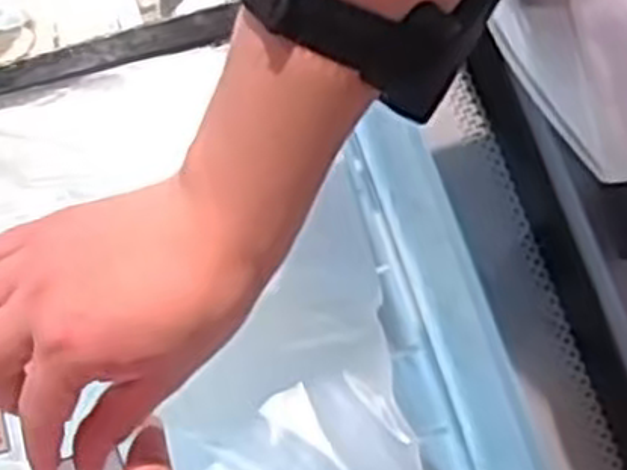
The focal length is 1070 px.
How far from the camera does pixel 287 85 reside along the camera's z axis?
380 millimetres

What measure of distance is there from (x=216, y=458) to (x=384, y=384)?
82 mm

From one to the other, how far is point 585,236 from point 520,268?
35mm

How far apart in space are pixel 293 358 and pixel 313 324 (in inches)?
0.71

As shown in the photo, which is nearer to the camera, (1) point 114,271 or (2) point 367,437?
(1) point 114,271

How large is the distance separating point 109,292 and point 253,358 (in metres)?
0.10

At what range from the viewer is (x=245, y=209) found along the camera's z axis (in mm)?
405

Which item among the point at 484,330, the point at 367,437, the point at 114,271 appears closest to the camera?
the point at 114,271

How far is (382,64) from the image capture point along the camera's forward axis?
1.269ft

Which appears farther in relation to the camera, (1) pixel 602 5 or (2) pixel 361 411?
(2) pixel 361 411

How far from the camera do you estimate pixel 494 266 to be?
0.54 meters

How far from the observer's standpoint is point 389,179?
629 mm

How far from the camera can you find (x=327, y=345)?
1.595 ft

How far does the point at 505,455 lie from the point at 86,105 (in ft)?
0.94

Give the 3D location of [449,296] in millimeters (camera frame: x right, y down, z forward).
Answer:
(71, 33, 581)

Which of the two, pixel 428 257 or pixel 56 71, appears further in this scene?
pixel 428 257

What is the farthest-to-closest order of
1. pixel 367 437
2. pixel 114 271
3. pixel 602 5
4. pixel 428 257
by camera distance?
pixel 428 257, pixel 367 437, pixel 114 271, pixel 602 5

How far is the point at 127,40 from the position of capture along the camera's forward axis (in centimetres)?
51.0

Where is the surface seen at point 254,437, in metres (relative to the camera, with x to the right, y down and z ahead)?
(-0.027, 0.091, 0.484)

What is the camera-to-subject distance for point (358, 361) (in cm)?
48.9

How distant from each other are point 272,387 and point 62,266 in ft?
0.39

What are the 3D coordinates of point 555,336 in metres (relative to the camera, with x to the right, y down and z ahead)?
(0.118, 0.050, 0.545)

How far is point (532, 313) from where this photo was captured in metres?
0.54
